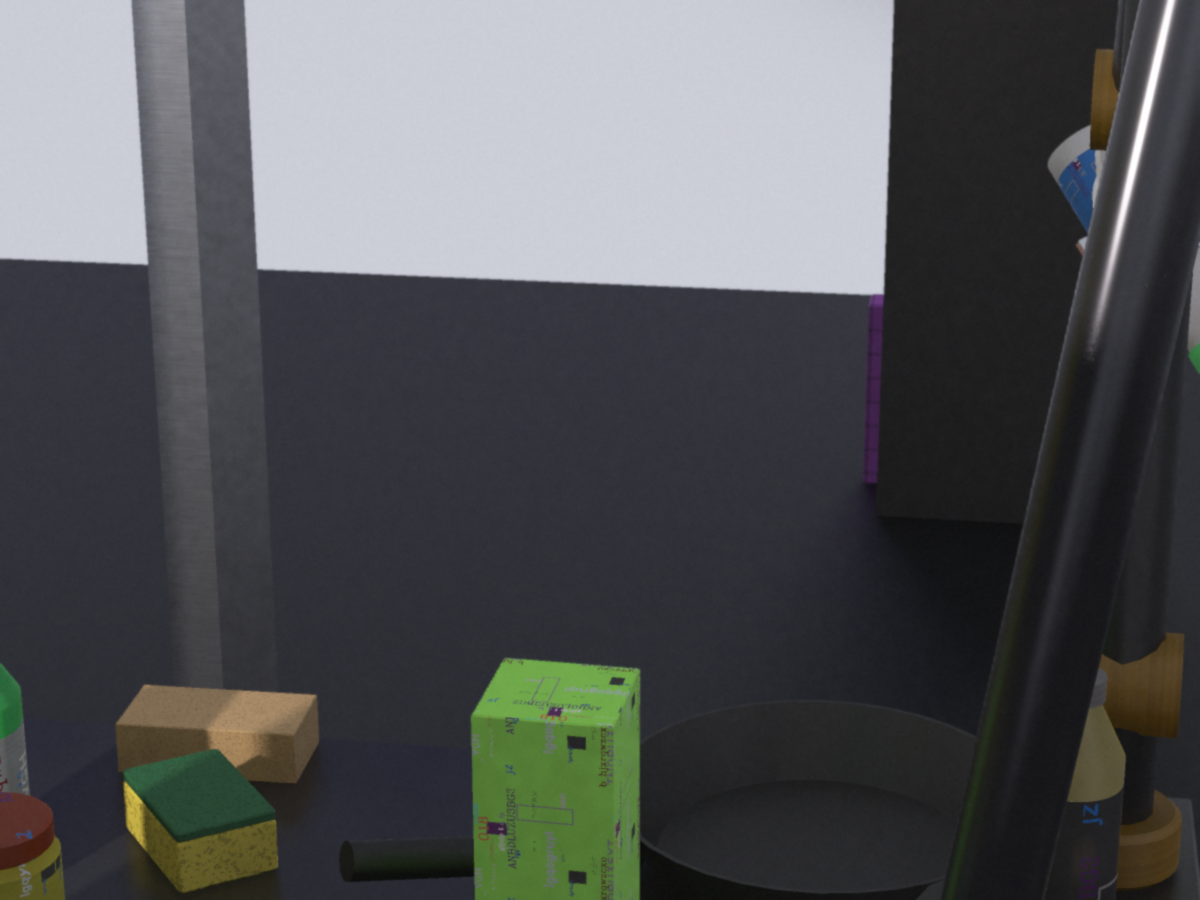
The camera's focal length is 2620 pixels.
Question: depth from camera for the sponge at pixel (200, 820)
In meters, please.
Answer: 1.48 metres

Question: is pixel (777, 447) further away than 3 metres from cam
Answer: yes

Question: Which is the more distant of pixel (185, 680) and the box at pixel (224, 725)?
Answer: pixel (185, 680)

Question: With pixel (1088, 778) as zero, what's the depth of pixel (209, 678) (meters)?
Answer: 1.31 metres

Question: Of pixel (628, 793) and pixel (312, 607), which is a longer way from the camera?
Answer: pixel (312, 607)

Question: Quick one: depth of pixel (1153, 95) (meters)?
Answer: 1.05 metres

Question: What is the true 3D distance from the sponge at pixel (200, 820) to the box at pixel (224, 725) (meters)?
Answer: 0.13 metres

